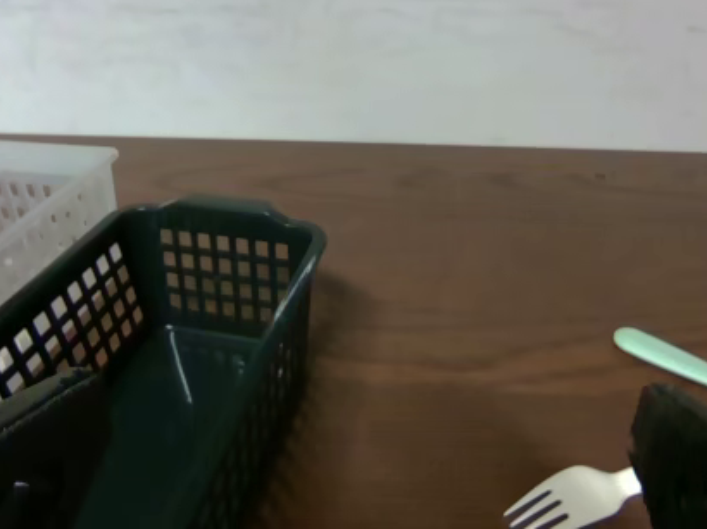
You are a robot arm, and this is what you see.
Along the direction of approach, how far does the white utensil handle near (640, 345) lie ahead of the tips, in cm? Around 20.9 cm.
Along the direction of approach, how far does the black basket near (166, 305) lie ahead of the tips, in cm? Around 22.0 cm.
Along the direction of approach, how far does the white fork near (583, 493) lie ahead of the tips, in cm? Around 11.4 cm.
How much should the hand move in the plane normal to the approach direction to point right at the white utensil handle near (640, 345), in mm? Right: 168 mm, down: 144 mm.
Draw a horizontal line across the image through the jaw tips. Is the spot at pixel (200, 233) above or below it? Above.
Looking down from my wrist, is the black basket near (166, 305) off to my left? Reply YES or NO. YES.
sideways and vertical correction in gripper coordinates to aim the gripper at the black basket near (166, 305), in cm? Left: 12.5 cm, down: 12.3 cm.
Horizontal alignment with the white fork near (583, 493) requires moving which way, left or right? Right.
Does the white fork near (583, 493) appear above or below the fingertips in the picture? Below.
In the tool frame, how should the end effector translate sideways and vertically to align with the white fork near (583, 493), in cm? Right: 10.2 cm, down: 15.8 cm.
